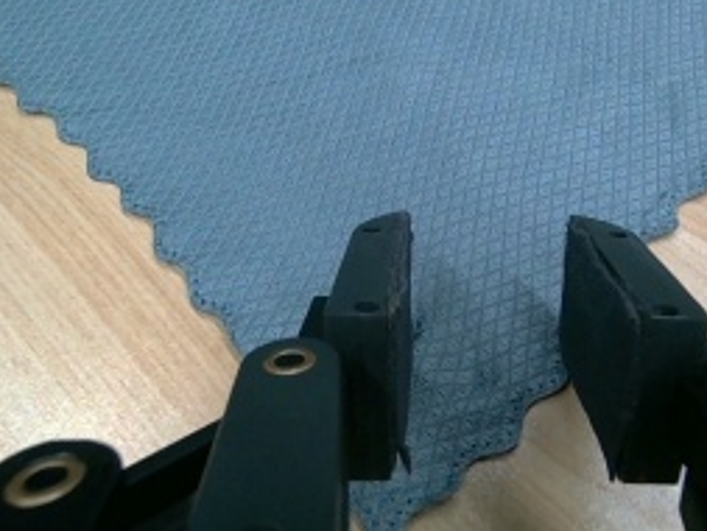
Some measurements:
Find the difference in distance from the camera, the cloth at (406, 82) versus the point at (523, 311). Measure in mm. Looks like 31 millimeters.
Depth comparison between the point at (54, 88) and the point at (101, 230): which is farther? The farther one is the point at (54, 88).
Say the depth of the point at (177, 292). Measure in mm. Approximately 121 millimeters.
Estimate depth: the point at (596, 107). Measure in mm. 132 millimeters or so.
Is the camera more than 60 millimeters away from the point at (367, 529)? yep
If I'm looking through this camera, how far away is the point at (88, 157)? Measure in mm. Somewhere near 139 millimeters.
